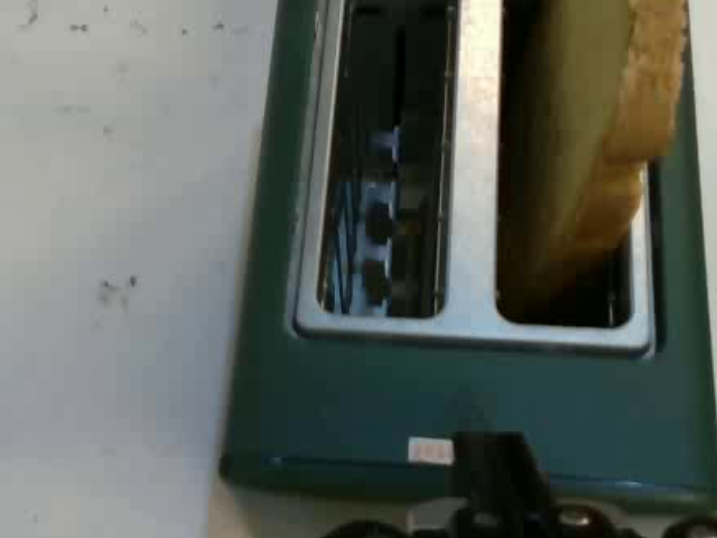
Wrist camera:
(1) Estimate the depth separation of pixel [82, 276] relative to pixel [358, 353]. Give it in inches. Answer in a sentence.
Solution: The front-to-back separation from pixel [358, 353] back to pixel [82, 276] is 6.0 in.
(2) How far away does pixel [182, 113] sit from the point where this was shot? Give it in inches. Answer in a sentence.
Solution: Looking through the camera, pixel [182, 113] is about 16.9 in away.
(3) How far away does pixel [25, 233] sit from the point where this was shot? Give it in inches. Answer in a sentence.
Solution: In camera coordinates, pixel [25, 233] has a depth of 16.1 in.
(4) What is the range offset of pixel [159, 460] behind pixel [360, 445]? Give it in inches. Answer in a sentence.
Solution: The camera's distance to pixel [159, 460] is greater than its distance to pixel [360, 445] by 5.1 in.
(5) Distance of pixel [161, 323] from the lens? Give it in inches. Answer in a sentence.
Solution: Pixel [161, 323] has a depth from the camera of 15.4 in.
